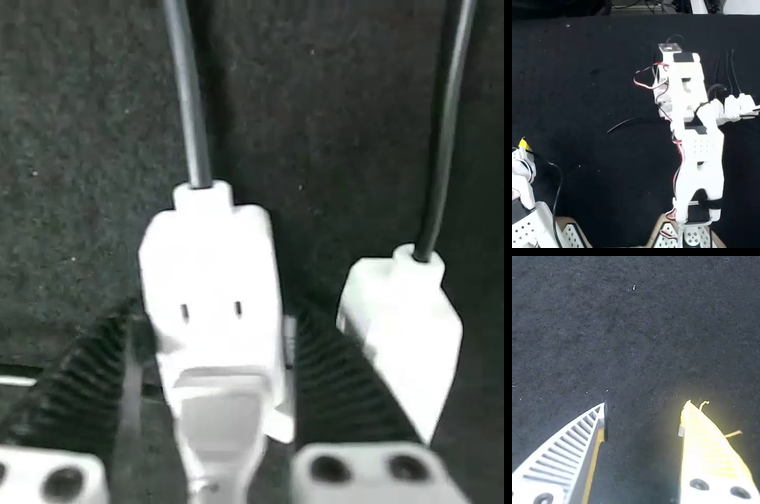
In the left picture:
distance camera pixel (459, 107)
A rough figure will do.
10 centimeters

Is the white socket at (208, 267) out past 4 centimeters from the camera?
yes

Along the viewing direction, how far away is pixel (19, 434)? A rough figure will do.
8 centimeters

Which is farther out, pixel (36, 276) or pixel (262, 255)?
pixel (36, 276)

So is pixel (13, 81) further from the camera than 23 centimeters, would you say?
no

